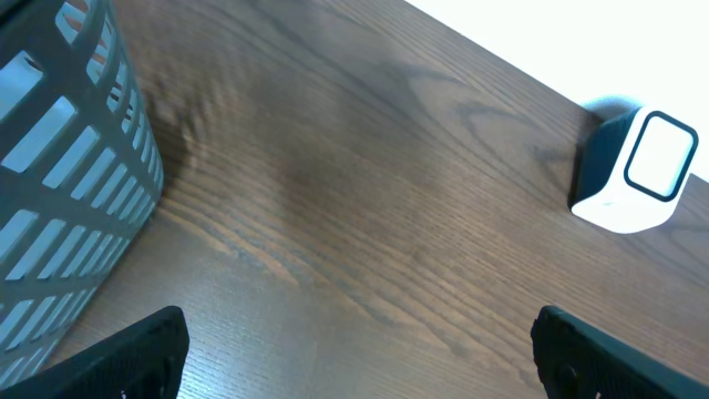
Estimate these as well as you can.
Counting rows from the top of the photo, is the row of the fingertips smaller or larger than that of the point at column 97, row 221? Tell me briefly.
The row number is larger for the fingertips.
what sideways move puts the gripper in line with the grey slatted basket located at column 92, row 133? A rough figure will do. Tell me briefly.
Looks like 12 cm to the left.
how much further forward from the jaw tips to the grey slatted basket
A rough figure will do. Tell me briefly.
9 cm from the fingertips.
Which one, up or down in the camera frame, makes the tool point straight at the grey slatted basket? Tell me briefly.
Up, as the camera sees it.
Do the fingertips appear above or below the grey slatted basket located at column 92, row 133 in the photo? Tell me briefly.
In the photo, the fingertips are below the grey slatted basket located at column 92, row 133.
